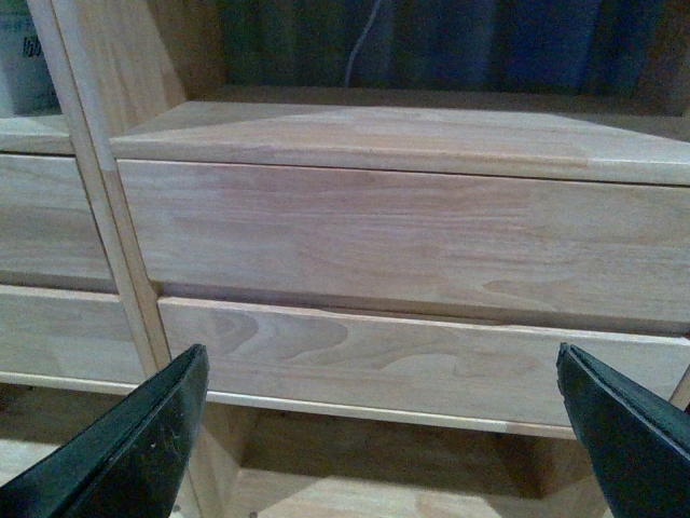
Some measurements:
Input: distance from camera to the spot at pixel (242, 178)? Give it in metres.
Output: 0.392 metres
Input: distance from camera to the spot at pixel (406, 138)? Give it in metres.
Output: 0.390 metres
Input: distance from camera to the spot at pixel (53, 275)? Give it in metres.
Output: 0.498 metres
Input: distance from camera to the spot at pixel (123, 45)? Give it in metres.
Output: 0.403 metres
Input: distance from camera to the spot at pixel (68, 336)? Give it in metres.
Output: 0.540 metres
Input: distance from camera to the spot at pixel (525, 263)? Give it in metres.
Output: 0.403 metres
